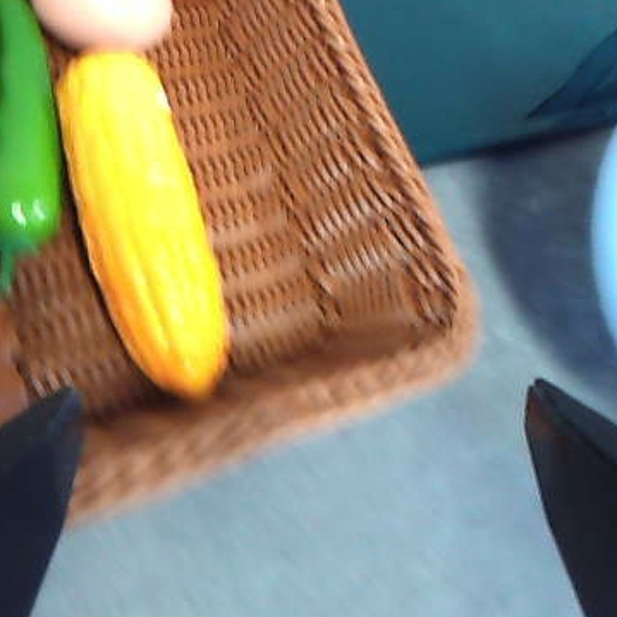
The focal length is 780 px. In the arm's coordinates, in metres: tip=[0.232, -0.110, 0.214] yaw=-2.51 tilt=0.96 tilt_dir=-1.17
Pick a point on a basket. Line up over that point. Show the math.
Basket: pixel (346, 251)
Going straight down, the gripper lands at: (143, 581)
Gap right in the picture ≈ 0.069 m
Gap up in the picture ≈ 0.129 m
Picture right, in the arm's axes = (cos(yaw), sin(yaw)) = (cos(-2.51), sin(-2.51)) = (-0.807, -0.590)
Picture up, in the arm's axes = (-sin(yaw), cos(yaw)) = (0.590, -0.807)
Move = gap right · picture right + gap up · picture up = 0.069 · (-0.807, -0.590) + 0.129 · (0.590, -0.807) = (0.020, -0.145) m
Goal = tip + move = (0.232, -0.110) + (0.020, -0.145) = (0.252, -0.255) m
Distance to move = √(0.020² + (-0.145)²) = 0.146 m
Lined up before the move (within 0.02 m)? 0.146 ≥ 0.02, so no
